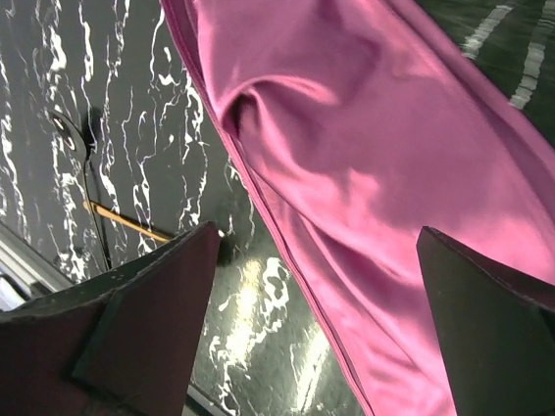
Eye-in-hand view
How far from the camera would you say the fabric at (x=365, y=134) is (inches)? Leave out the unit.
8.0
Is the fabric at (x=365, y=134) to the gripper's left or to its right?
right
